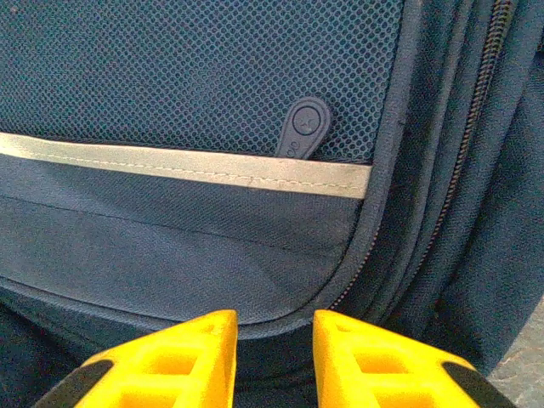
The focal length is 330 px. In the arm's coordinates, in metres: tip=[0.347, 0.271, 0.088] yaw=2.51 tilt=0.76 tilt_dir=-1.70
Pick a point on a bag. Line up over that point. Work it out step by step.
Bag: at (159, 207)
Where the gripper would land: (299, 317)
Offset right in the picture ≈ -0.042 m
Offset up in the picture ≈ 0.036 m
Picture right, in the arm's axes = (cos(yaw), sin(yaw)) = (cos(2.51), sin(2.51)) = (-0.807, 0.590)
Picture up, in the arm's axes = (-sin(yaw), cos(yaw)) = (-0.590, -0.807)
Move = offset right × picture right + offset up × picture up = -0.042 × (-0.807, 0.590) + 0.036 × (-0.590, -0.807) = (0.013, -0.054) m
Target = tip + move = (0.347, 0.271) + (0.013, -0.054) = (0.360, 0.217) m
Distance to move = √(0.013² + (-0.054)²) = 0.056 m
Lined up before moving (within 0.02 m)? 0.056 ≥ 0.02, so no
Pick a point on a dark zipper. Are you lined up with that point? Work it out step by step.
Dark zipper: at (488, 53)
Where the gripper would land: (299, 317)
Offset right in the picture ≈ 0.061 m
Offset up in the picture ≈ 0.074 m
Picture right, in the arm's axes = (cos(yaw), sin(yaw)) = (cos(2.51), sin(2.51)) = (-0.807, 0.590)
Picture up, in the arm's axes = (-sin(yaw), cos(yaw)) = (-0.590, -0.807)
Move = offset right × picture right + offset up × picture up = 0.061 × (-0.807, 0.590) + 0.074 × (-0.590, -0.807) = (-0.093, -0.024) m
Target = tip + move = (0.347, 0.271) + (-0.093, -0.024) = (0.254, 0.247) m
Distance to move = √((-0.093)² + (-0.024)²) = 0.096 m
Lined up (within 0.02 m)? 0.096 ≥ 0.02, so no
